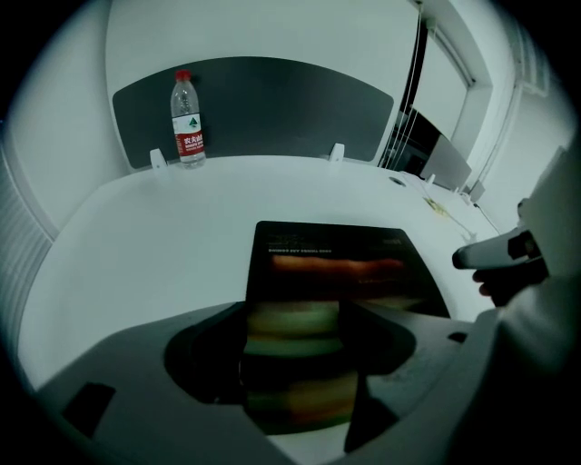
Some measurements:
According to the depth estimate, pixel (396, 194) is 0.304 metres from the camera.
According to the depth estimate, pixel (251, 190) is 0.229 metres from the camera.
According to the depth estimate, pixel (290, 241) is 0.158 metres from the camera.
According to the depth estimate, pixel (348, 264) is 0.142 metres from the camera.
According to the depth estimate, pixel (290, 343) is 0.088 metres from the camera.
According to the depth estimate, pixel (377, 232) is 0.184 metres from the camera.
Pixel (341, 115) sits 0.296 metres from the camera.
